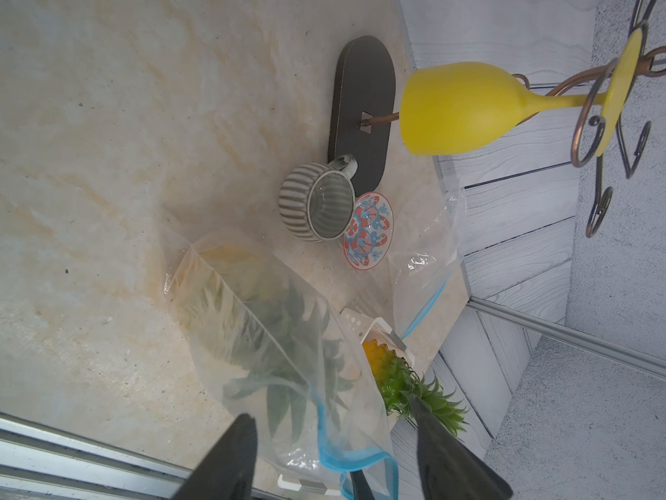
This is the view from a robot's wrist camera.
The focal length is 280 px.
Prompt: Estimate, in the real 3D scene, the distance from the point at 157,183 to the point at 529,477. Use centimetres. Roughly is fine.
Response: ~93 centimetres.

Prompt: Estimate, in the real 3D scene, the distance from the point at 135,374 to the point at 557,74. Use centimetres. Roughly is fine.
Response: ~69 centimetres.

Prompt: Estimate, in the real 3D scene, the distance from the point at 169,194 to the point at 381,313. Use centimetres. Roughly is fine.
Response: ~47 centimetres.

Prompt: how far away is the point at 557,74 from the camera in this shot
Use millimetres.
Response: ~425 millimetres.

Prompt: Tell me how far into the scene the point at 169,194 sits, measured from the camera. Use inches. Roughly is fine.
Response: ~12 inches.

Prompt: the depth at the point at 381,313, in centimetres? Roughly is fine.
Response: ~63 centimetres.

